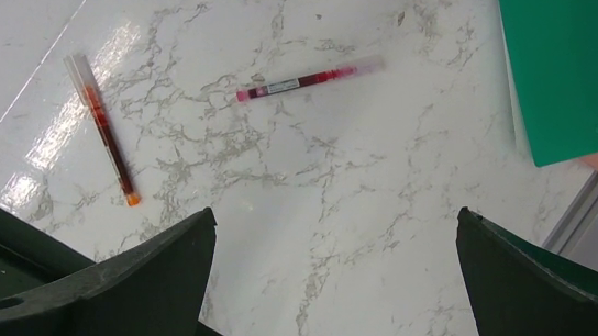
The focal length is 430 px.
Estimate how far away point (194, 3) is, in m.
0.39
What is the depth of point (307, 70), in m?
0.41
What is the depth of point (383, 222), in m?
0.44
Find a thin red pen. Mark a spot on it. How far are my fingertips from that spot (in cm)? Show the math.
Where the fingertips would meet: at (334, 222), depth ≈ 14.9 cm
Thin red pen: at (76, 63), depth ≈ 37.5 cm
Ahead = object depth - fingertip depth = 37.5 - 14.9 = 22.6 cm
Right of the fingertips ≈ -23.0 cm
Down from the fingertips ≈ -10.8 cm
Distance = √(ahead² + right² + down²) = √(22.6² + (-23.0)² + (-10.8)²) = 34.0 cm
